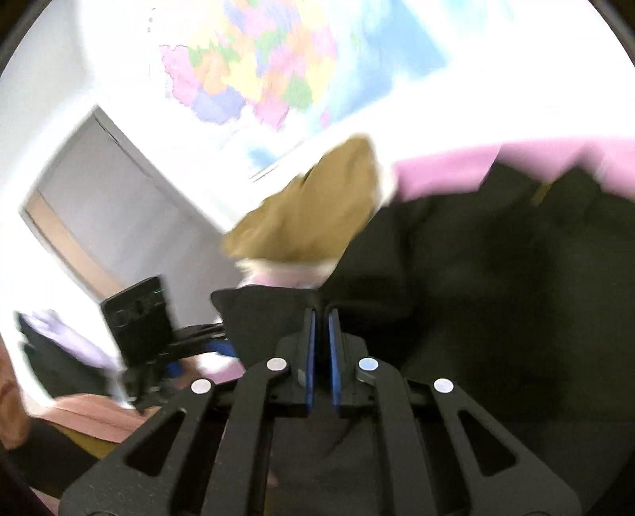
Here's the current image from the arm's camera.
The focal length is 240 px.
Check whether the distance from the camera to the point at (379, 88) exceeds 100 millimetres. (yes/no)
Yes.
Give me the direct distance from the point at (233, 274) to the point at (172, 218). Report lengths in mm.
480
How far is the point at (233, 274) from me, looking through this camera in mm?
1355
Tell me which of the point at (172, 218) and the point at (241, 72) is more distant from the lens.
point at (172, 218)
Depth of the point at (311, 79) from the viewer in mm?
321
